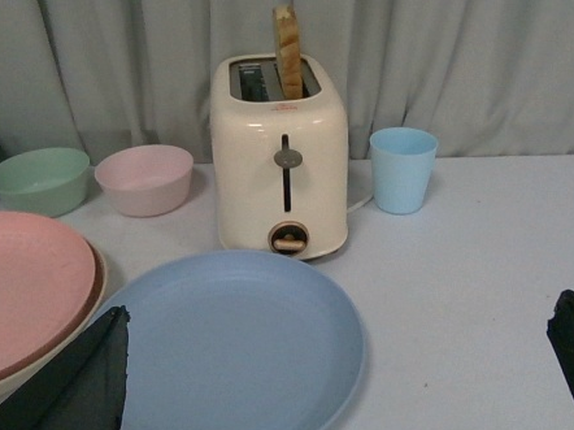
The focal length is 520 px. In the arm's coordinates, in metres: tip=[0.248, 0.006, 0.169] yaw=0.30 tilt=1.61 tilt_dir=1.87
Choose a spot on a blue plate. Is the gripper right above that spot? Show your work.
Blue plate: pixel (237, 356)
Going straight down, the gripper lands: below the image
Error right in the image: about -0.048 m
Error up in the image: about 0.236 m
Image right, in the arm's axes = (cos(yaw), sin(yaw)) = (cos(0.30), sin(0.30)) = (0.955, 0.296)
Image up, in the arm's axes = (-sin(yaw), cos(yaw)) = (-0.296, 0.955)
Move = error right * image right + error up * image up = -0.048 * (0.955, 0.296) + 0.236 * (-0.296, 0.955) = (-0.116, 0.211) m
Target = tip + move = (0.248, 0.006) + (-0.116, 0.211) = (0.132, 0.217) m
Length of the move = sqrt((-0.116)^2 + 0.211^2) = 0.241 m
Lined up (within 0.02 m)? 0.241 >= 0.02, so no
